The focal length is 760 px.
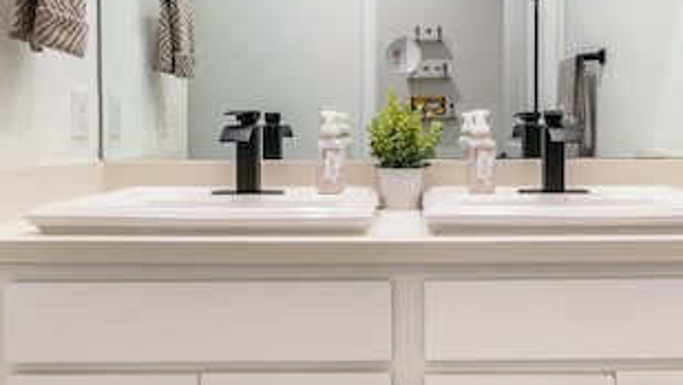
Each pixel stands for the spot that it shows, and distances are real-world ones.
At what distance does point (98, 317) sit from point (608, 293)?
2.51 ft

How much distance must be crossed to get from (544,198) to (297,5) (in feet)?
2.35

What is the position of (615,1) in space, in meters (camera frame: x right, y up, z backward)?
(0.63, 0.44, -1.66)

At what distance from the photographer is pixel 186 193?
1608 millimetres

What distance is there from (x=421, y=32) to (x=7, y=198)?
2.94 ft

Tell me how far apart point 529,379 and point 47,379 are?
722 mm

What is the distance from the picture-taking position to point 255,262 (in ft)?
3.80

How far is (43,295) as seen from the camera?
121 cm

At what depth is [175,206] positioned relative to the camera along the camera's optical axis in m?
1.44

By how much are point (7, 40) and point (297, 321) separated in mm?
720

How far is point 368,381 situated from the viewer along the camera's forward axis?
1.18 meters

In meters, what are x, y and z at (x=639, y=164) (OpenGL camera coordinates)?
(0.68, 0.06, -1.66)

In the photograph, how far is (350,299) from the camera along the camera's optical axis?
1166mm

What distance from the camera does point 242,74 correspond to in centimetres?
175

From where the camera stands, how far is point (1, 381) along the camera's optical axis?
124cm

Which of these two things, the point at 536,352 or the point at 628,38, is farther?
the point at 628,38

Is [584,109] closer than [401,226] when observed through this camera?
No

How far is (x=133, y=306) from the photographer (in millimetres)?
1197

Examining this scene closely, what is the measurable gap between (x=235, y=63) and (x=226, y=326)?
2.47 feet

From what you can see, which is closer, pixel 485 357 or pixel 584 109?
pixel 485 357

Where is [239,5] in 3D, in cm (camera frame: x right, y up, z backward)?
(-23, 43, -174)
